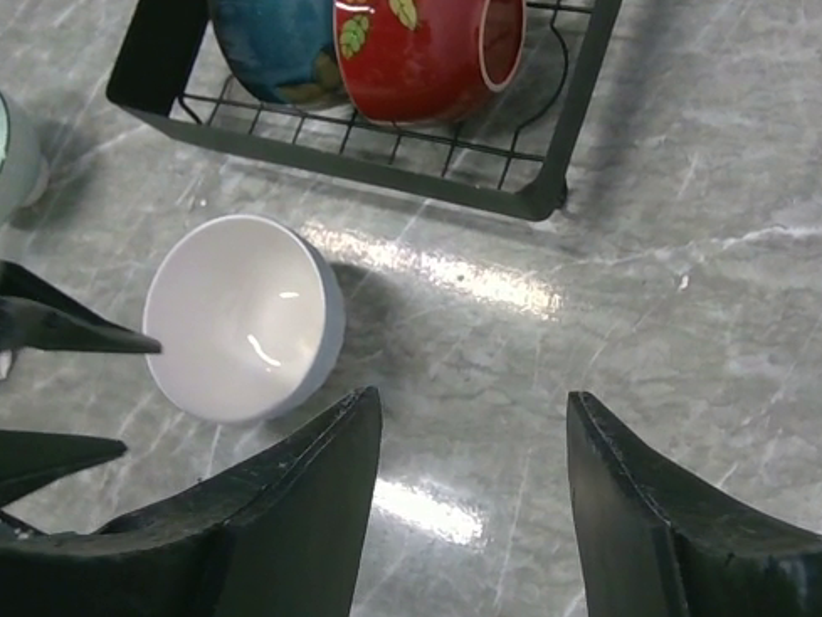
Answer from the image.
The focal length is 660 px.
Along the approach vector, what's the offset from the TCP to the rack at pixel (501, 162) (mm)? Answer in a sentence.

Looking down the gripper's axis, the fingertips are behind the rack at pixel (501, 162) by 250 millimetres.

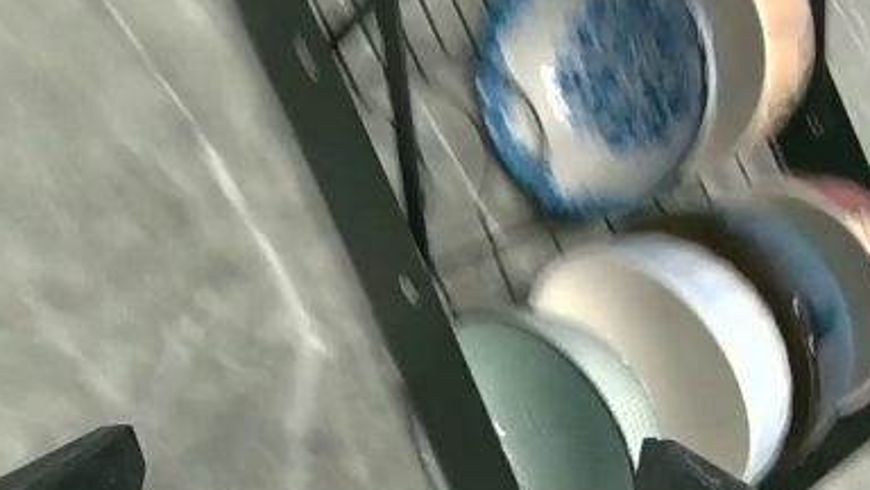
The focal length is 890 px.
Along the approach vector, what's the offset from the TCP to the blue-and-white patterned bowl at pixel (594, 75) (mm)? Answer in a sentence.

Looking down the gripper's axis, the fingertips are behind the blue-and-white patterned bowl at pixel (594, 75) by 289 millimetres.

